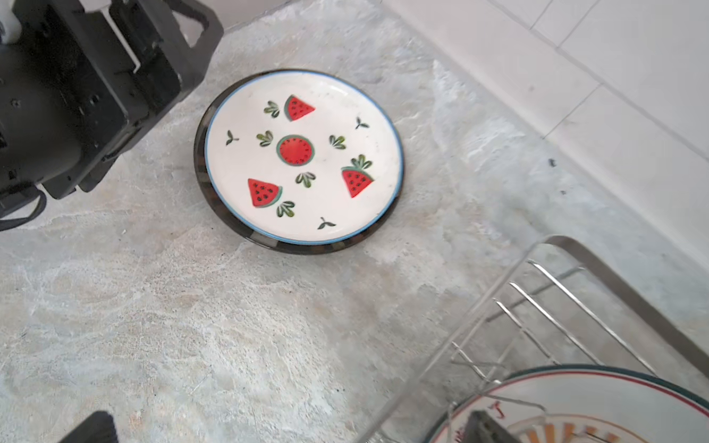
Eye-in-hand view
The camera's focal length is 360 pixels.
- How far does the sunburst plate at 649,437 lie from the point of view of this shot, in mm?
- About 247 mm.
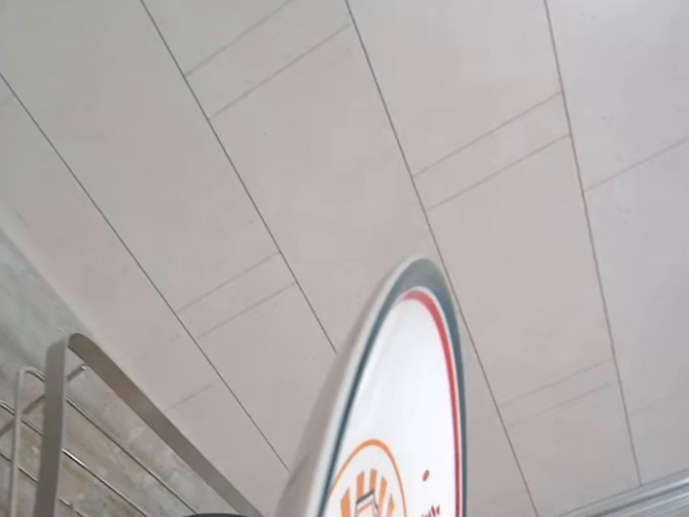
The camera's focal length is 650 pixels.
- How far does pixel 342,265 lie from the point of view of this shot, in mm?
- About 668 mm.
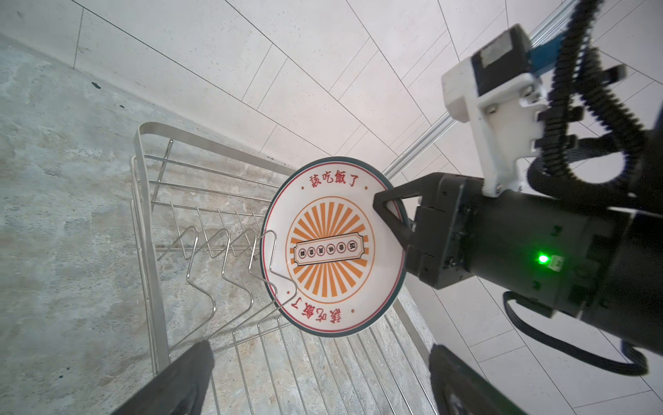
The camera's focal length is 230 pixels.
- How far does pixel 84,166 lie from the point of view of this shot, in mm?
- About 251 mm.
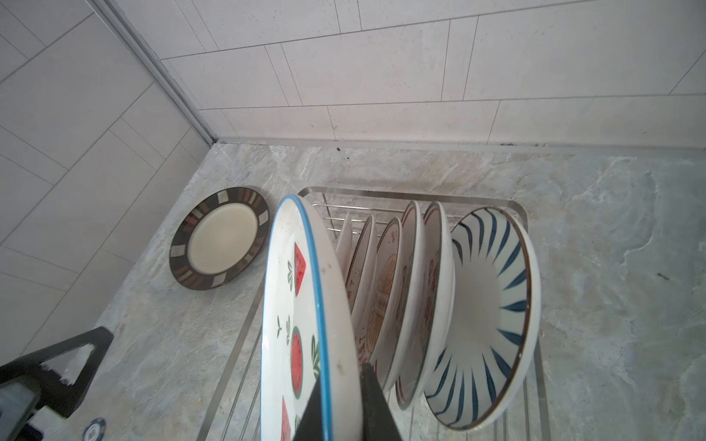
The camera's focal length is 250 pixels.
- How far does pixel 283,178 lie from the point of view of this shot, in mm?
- About 568 mm.
